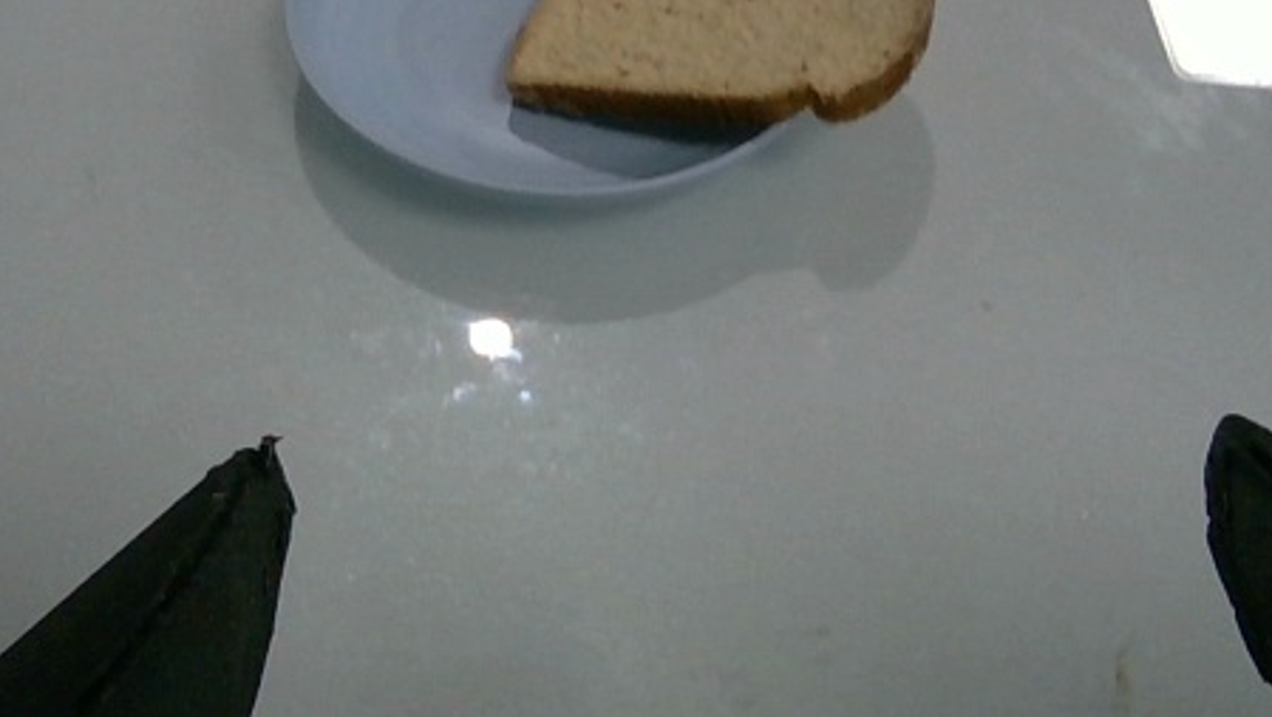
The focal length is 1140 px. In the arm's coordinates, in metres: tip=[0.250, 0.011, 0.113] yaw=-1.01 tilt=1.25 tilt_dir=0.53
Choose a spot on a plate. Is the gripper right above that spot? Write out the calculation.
Plate: pixel (400, 18)
Going straight down, the gripper lands: below the image
Error right in the image: about -0.070 m
Error up in the image: about 0.276 m
Image right, in the arm's axes = (cos(yaw), sin(yaw)) = (cos(-1.01), sin(-1.01)) = (0.532, -0.847)
Image up, in the arm's axes = (-sin(yaw), cos(yaw)) = (0.847, 0.532)
Move = error right * image right + error up * image up = -0.070 * (0.532, -0.847) + 0.276 * (0.847, 0.532) = (0.197, 0.206) m
Goal = tip + move = (0.250, 0.011) + (0.197, 0.206) = (0.447, 0.217) m
Distance to move = sqrt(0.197^2 + 0.206^2) = 0.285 m
Lined up (within 0.02 m)? 0.285 >= 0.02, so no
